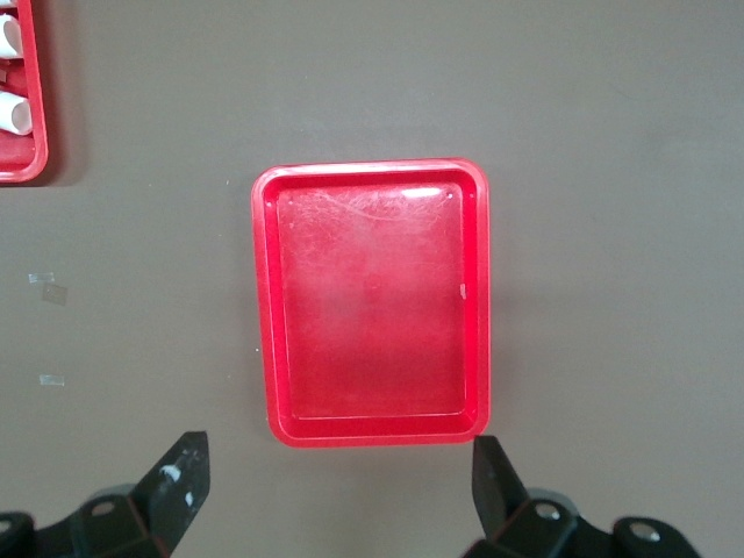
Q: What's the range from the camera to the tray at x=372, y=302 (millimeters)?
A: approx. 545 mm
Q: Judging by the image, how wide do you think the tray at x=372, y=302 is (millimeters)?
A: approx. 267 mm
